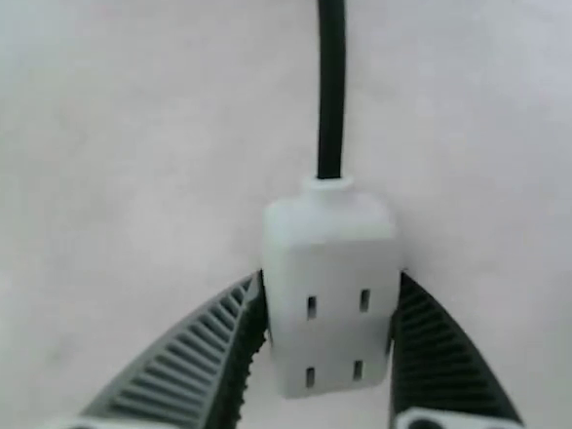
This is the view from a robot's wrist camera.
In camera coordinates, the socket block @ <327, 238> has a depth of ten centimetres.
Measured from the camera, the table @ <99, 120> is ten centimetres away.
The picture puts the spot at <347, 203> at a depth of ten centimetres.
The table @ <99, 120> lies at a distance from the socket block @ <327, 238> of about six centimetres.
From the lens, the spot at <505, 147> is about eleven centimetres away.
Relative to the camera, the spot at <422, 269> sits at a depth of twelve centimetres.
